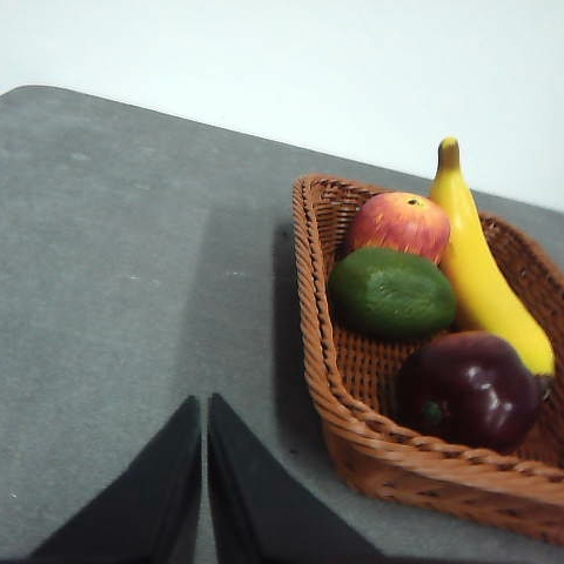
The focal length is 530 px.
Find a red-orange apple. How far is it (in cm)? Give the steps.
Position in the image: (398, 225)
Endpoints: (354, 218), (449, 231)
Size in the image = sqrt((449 - 354)^2 + (231 - 218)^2) = 96 px
True size ≈ 6.5 cm
Depth = focal length * true size / size in the image = 530 * 6.5 / 96 = 35.9 cm
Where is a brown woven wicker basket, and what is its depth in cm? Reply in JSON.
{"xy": [408, 470], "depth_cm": 21.0}
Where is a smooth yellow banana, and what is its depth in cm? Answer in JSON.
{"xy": [478, 272], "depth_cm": 37.5}
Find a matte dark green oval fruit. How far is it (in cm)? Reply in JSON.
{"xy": [391, 291], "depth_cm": 32.4}
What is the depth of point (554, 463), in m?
0.294
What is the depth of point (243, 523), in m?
0.076
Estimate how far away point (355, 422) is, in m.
0.212
